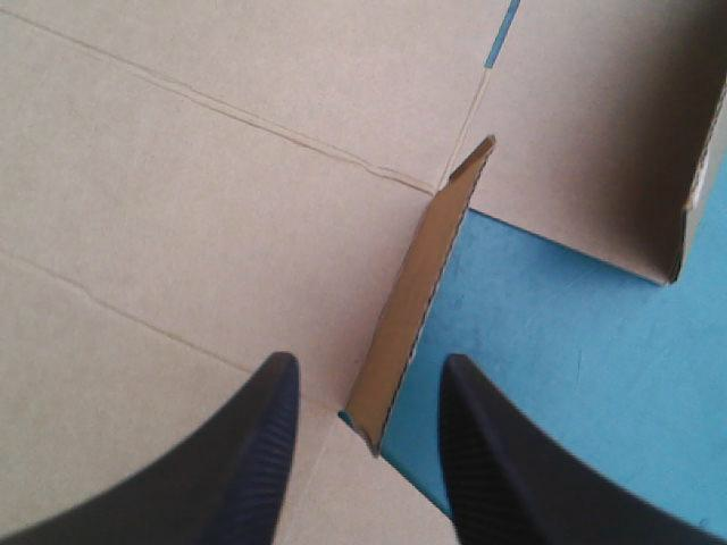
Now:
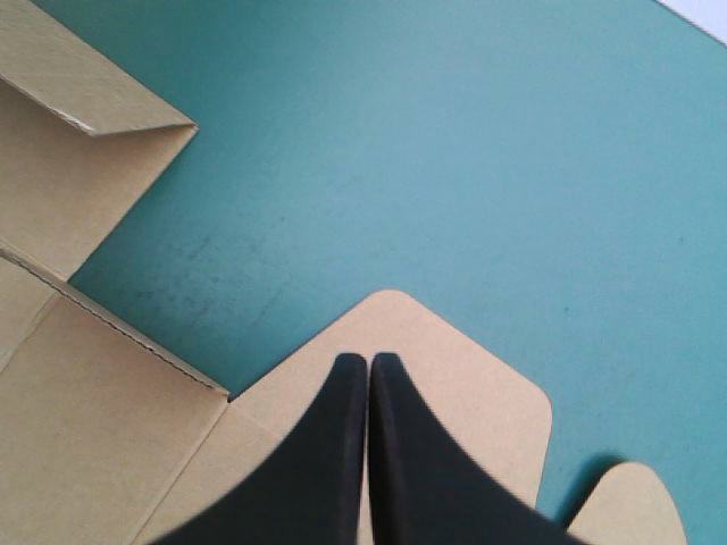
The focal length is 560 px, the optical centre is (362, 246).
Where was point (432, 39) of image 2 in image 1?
out of view
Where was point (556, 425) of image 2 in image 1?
out of view
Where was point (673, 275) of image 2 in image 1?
out of view
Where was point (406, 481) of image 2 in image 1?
on the gripper
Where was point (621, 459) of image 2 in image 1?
out of view
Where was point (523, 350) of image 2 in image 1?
out of view
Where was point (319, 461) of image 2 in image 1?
on the gripper
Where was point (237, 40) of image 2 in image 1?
out of view
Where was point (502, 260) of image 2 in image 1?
out of view
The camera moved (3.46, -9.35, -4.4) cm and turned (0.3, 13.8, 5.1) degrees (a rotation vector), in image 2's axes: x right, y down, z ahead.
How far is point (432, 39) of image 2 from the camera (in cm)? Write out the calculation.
In image 1: out of view, so can't triangulate
Depth by eye ≈ 33.3 cm
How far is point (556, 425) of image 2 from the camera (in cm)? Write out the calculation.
In image 1: out of view, so can't triangulate
Depth by eye ≈ 31.3 cm
